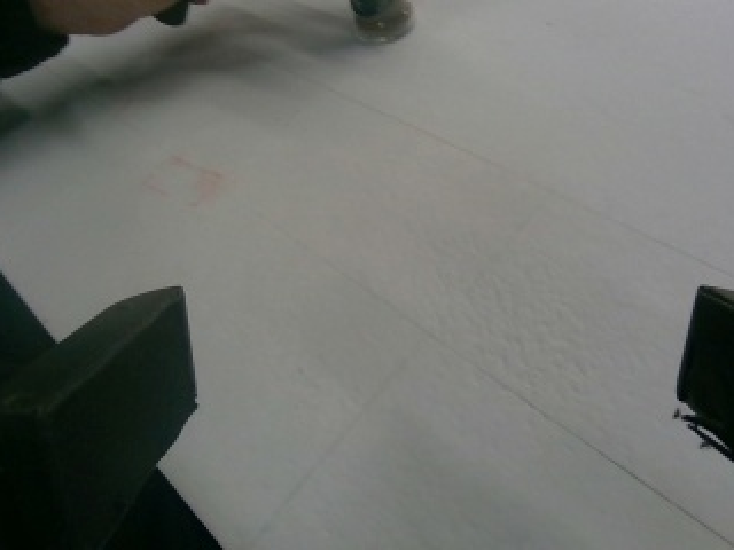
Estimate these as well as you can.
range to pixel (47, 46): 305 millimetres
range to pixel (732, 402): 79 millimetres
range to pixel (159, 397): 79 millimetres
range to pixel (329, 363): 208 millimetres
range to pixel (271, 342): 219 millimetres
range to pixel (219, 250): 251 millimetres
